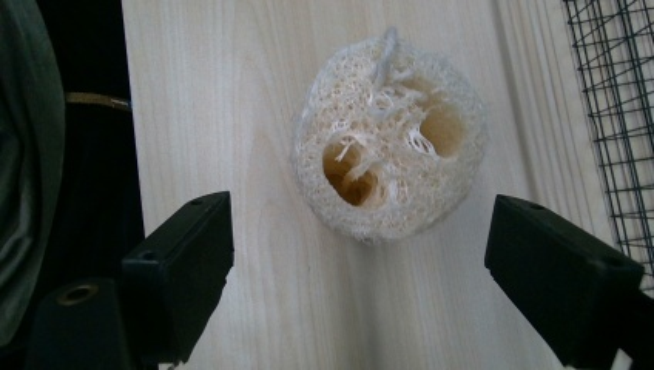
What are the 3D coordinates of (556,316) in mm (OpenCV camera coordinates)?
(50, 29, 73)

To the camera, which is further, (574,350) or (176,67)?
(176,67)

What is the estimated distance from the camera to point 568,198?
0.174 metres

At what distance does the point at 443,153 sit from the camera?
0.357ft

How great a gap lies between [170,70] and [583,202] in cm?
23.4

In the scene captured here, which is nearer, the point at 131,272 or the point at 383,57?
the point at 131,272

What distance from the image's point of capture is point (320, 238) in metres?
0.176

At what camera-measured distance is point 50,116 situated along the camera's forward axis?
0.273m

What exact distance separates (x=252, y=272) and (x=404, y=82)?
0.123 metres

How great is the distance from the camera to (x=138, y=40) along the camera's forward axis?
0.189 metres

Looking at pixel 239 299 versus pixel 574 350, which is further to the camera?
pixel 239 299

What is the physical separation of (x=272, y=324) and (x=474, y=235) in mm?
115

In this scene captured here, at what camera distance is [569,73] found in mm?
179

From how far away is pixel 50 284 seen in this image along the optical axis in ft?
0.859

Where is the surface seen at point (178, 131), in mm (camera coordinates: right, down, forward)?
(-81, -30, 183)

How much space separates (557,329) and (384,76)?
0.078m

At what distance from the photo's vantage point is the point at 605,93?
0.582 ft

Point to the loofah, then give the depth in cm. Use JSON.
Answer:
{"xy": [391, 170], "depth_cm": 10.2}
